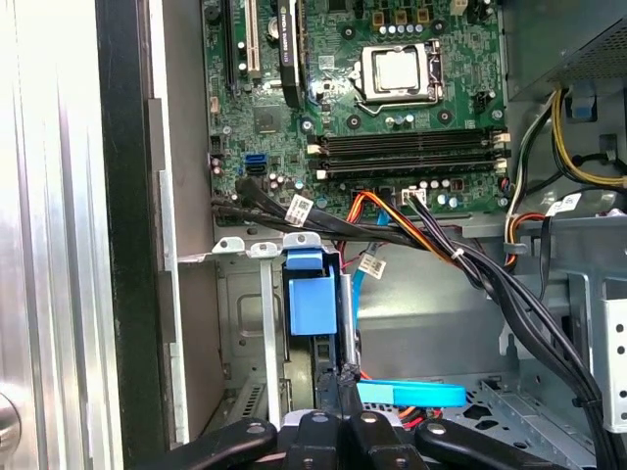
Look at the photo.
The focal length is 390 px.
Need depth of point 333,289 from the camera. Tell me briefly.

Estimated at 0.184 m.

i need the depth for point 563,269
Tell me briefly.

I'd say 0.253 m.

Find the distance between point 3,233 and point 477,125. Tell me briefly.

It's about 0.422 m.

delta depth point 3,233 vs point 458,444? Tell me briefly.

I'd say 0.241 m.

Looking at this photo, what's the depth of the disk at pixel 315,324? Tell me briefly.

Its depth is about 0.180 m.

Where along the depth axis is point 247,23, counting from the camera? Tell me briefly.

The camera is 0.312 m from point 247,23.

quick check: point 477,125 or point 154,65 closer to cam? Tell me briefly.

That would be point 154,65.

